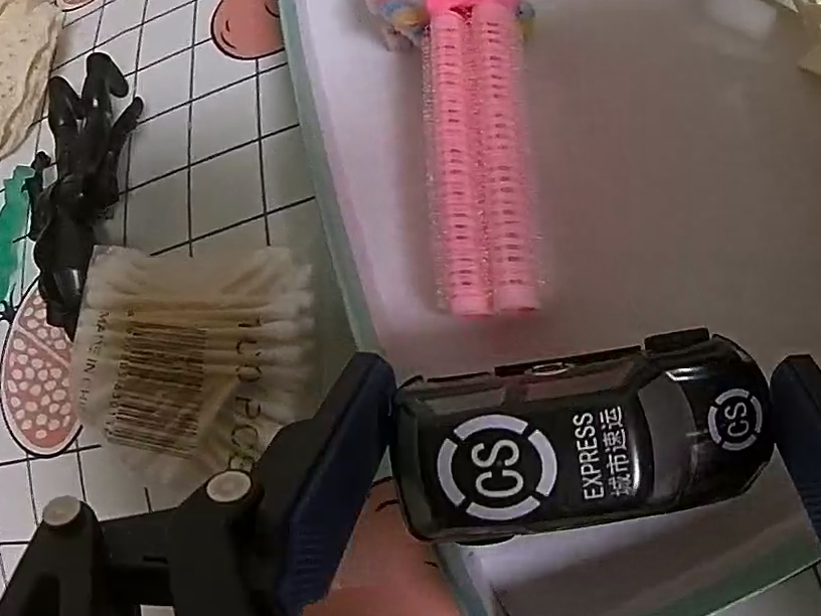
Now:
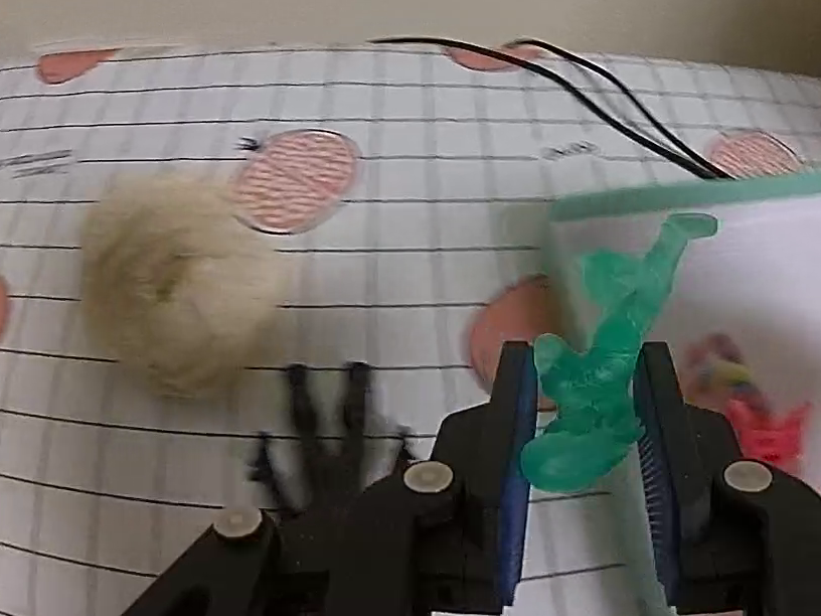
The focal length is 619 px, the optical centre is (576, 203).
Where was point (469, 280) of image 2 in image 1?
out of view
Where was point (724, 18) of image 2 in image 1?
out of view
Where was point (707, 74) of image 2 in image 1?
out of view
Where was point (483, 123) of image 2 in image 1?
out of view
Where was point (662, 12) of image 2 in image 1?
out of view
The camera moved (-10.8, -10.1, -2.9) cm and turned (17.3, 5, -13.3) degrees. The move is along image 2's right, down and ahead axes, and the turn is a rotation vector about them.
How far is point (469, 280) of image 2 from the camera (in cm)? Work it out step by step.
In image 1: out of view, so can't triangulate
Depth by eye ~ 26.8 cm
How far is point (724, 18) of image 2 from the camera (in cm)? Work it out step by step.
In image 1: out of view, so can't triangulate
Depth by eye ~ 47.5 cm
